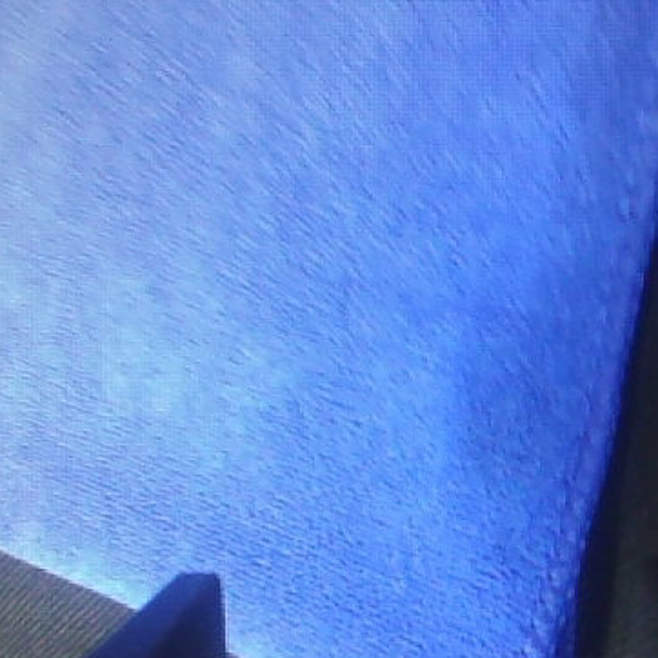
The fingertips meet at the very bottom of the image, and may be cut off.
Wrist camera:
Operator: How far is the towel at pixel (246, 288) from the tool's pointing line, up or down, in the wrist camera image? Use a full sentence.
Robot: In the end effector frame, the vertical misalignment between the approach axis and the towel is 1.2 inches up.
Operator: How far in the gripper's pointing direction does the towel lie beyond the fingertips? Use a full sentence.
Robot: Only counting the approach direction, the towel is forward of the fingertip plane by 2.7 inches.
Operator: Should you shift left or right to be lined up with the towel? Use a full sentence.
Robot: With respect to the fingers, the towel is located on the left.
